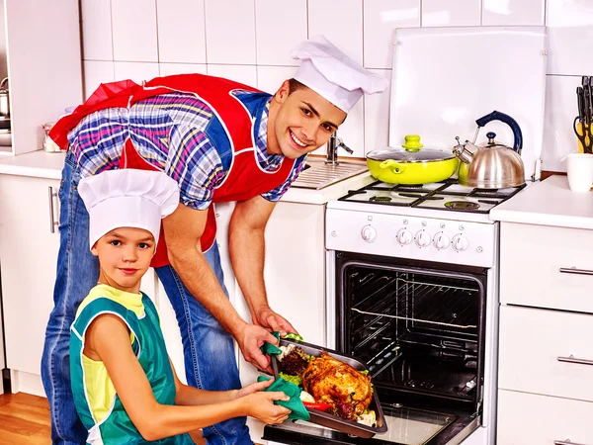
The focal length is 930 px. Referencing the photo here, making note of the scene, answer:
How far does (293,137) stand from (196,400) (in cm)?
61

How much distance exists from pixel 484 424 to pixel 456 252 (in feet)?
1.62

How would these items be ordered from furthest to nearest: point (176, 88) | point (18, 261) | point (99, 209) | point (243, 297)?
point (18, 261) > point (243, 297) > point (176, 88) > point (99, 209)

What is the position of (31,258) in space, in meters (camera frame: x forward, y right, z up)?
(3.24, -0.92, -0.13)

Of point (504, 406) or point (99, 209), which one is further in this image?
point (504, 406)

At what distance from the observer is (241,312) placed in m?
2.81

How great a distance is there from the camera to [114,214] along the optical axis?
70.4 inches

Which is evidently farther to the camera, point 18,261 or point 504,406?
point 18,261

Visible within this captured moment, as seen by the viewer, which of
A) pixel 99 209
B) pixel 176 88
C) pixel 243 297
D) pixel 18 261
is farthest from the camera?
pixel 18 261

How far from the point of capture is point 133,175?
1803mm

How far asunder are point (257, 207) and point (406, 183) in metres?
0.58

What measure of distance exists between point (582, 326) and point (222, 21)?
5.56ft

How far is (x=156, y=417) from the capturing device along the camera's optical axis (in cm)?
178

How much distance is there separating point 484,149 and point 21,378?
1.89 metres

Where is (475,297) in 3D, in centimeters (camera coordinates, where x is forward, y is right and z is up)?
(287, 55, -23)

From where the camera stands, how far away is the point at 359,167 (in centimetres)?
309

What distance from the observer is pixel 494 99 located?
290 cm

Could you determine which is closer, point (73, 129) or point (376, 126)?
point (73, 129)

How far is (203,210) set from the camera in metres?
2.13

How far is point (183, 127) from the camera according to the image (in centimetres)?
205

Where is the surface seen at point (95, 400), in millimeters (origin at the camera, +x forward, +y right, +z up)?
(1820, -392, -348)

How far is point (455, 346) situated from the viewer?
2832mm

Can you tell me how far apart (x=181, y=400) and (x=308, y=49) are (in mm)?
817
